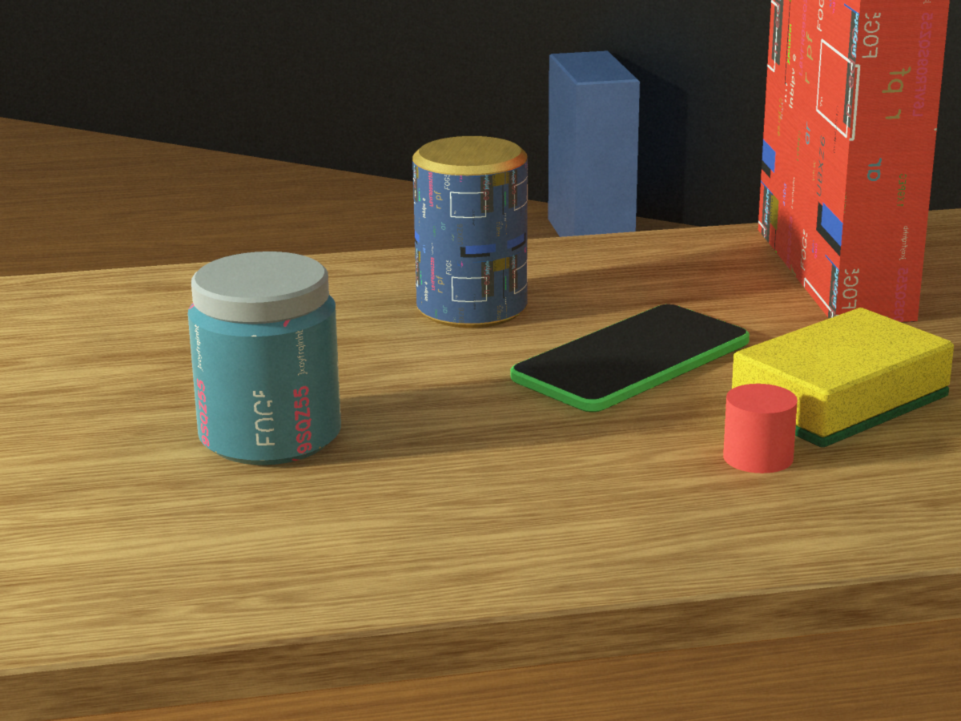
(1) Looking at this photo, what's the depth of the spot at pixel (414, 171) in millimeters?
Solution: Around 1104 millimetres.
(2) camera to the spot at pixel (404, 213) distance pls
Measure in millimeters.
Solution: Around 3698 millimetres.
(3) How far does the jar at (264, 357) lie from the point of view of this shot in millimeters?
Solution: Around 915 millimetres.
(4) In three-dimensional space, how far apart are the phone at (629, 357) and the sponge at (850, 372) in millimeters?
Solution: Around 147 millimetres.
